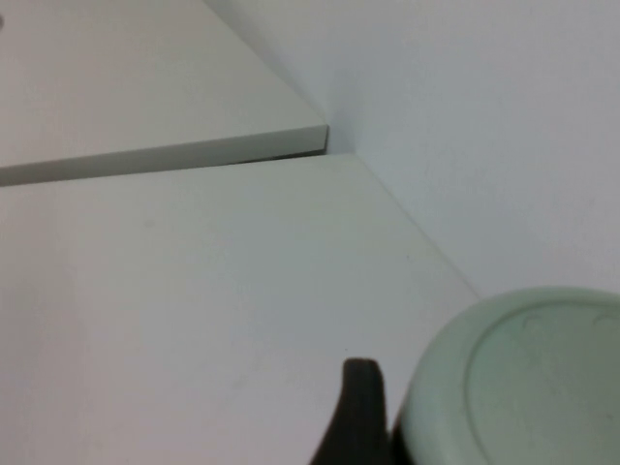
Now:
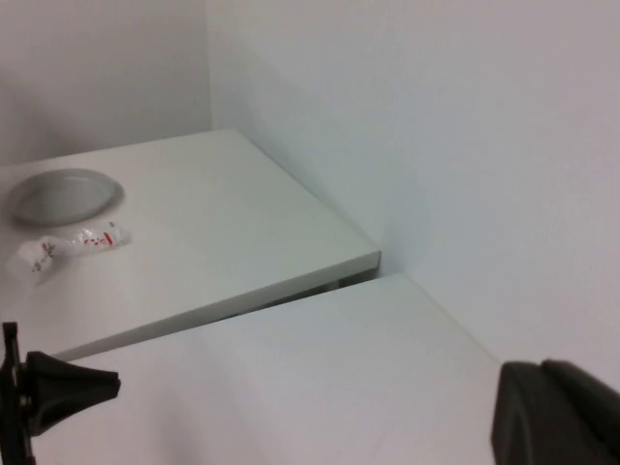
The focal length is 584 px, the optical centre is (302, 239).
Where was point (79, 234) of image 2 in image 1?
out of view
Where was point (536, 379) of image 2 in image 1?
on the gripper
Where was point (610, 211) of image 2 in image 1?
out of view
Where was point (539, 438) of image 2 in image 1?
on the gripper
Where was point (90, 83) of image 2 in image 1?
out of view
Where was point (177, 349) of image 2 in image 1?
out of view
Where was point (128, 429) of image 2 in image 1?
out of view
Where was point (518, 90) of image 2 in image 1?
out of view
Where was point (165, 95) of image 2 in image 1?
out of view
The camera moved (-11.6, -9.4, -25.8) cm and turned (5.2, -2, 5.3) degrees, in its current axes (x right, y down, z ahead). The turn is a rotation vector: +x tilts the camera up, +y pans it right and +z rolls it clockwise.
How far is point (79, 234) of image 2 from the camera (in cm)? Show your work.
Same point in image 1: out of view, so can't triangulate
Estimated depth ≈ 89.7 cm
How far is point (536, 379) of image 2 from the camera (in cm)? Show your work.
Same point in image 1: it moves with the camera, so can't triangulate
Estimated depth ≈ 10.3 cm
